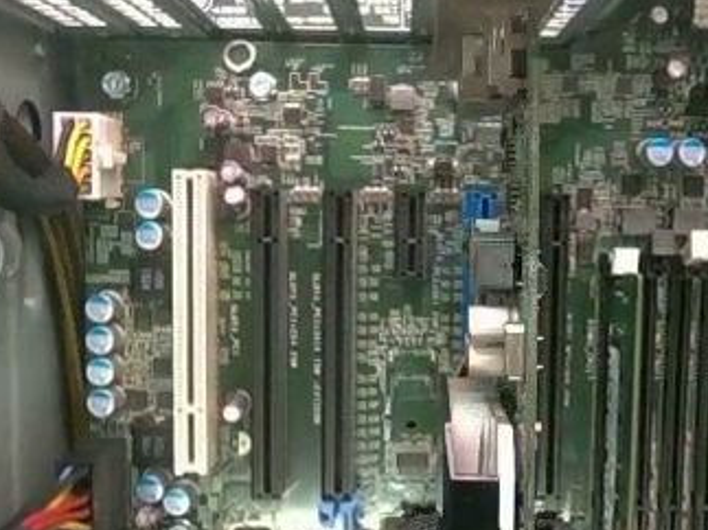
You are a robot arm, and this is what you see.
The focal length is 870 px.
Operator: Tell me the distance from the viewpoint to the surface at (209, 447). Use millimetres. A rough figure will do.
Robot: 249 millimetres from the camera.
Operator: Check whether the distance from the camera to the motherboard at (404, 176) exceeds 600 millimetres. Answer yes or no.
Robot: No
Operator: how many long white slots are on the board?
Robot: There is one long white slot.
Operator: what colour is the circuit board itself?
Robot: The circuit board is green.
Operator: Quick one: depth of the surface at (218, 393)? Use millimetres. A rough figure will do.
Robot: The surface at (218, 393) sits about 258 millimetres away.
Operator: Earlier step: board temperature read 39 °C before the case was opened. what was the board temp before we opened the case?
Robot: 39 °C
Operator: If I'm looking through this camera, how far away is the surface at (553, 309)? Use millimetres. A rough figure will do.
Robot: Roughly 250 millimetres.
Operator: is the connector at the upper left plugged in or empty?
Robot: plugged in, with wires attached
